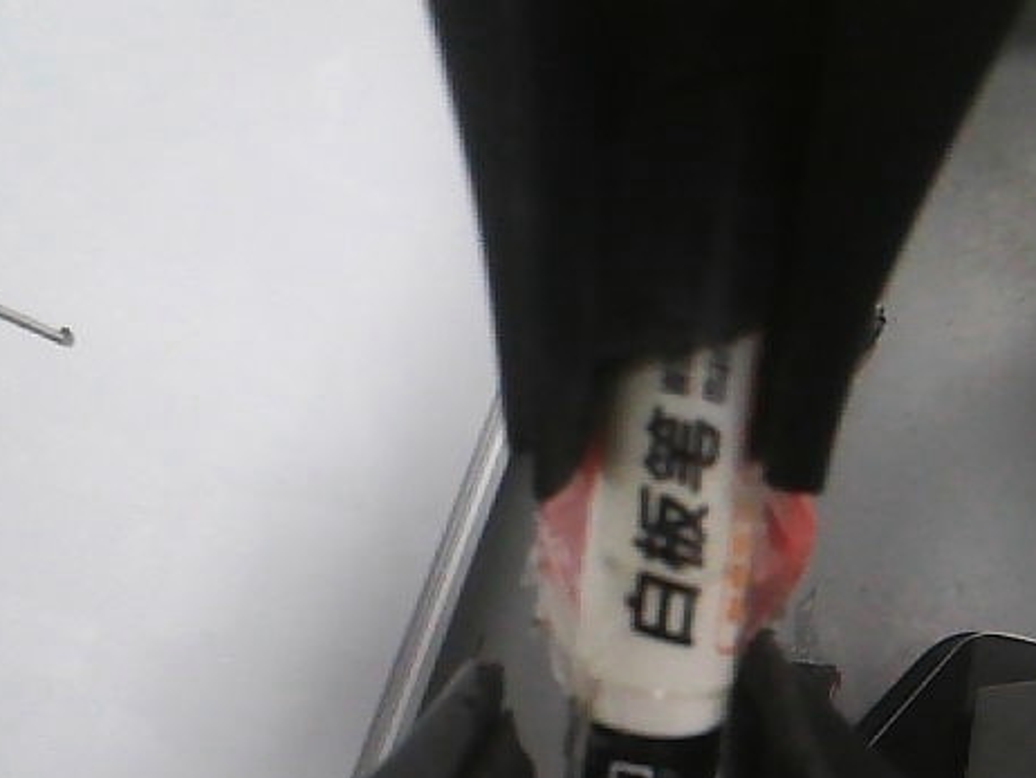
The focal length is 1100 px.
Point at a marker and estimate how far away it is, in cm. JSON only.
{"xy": [646, 640], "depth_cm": 9.9}
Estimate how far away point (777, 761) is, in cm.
10.2
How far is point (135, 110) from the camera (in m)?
0.346
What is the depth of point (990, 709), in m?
0.890
